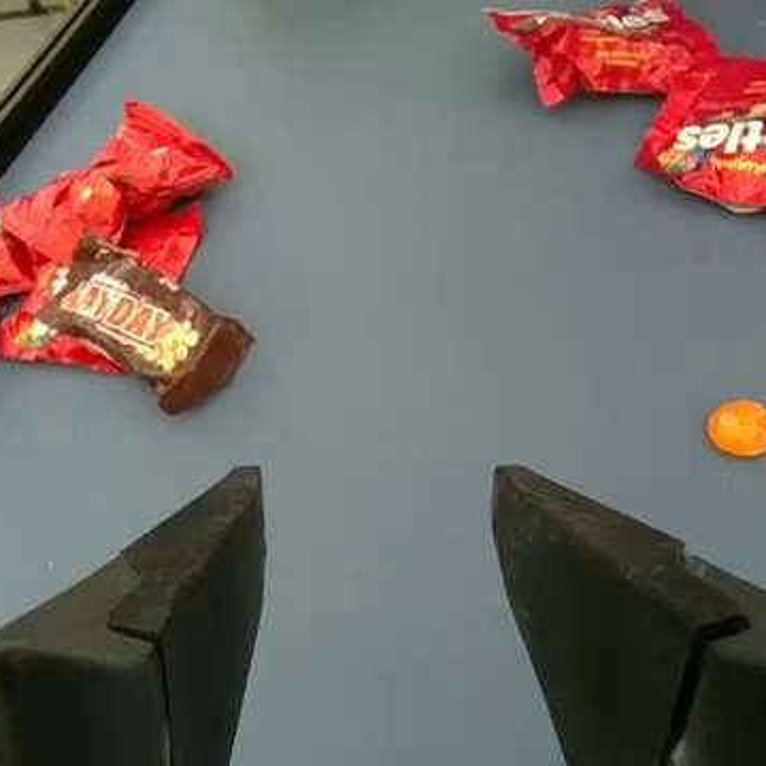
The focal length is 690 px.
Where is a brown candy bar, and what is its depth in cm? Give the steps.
Pixel: (120, 307)
Opposite edges: (120, 364), (173, 284)
Size in the image = sqrt((173 - 120)^2 + (364 - 284)^2) = 96 px
True size ≈ 3.4 cm
Depth = focal length * true size / size in the image = 690 * 3.4 / 96 = 24.4 cm
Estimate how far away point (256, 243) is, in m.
0.280
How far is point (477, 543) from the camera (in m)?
0.185
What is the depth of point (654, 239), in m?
0.225
